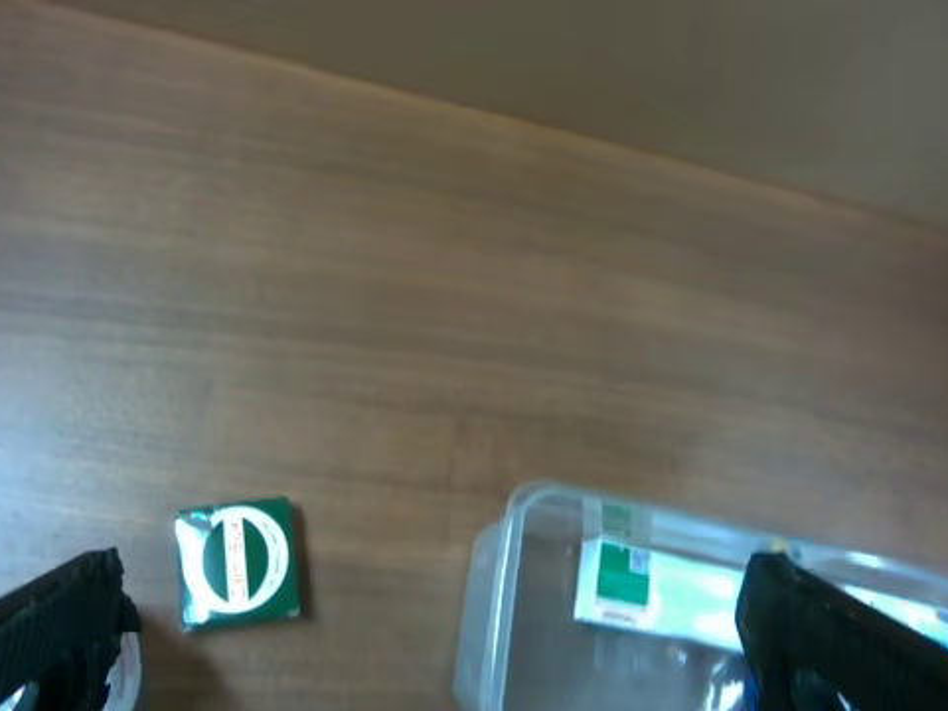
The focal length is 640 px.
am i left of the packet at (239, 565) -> No
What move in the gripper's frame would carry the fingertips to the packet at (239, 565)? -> 107 mm left, 185 mm down and 193 mm forward
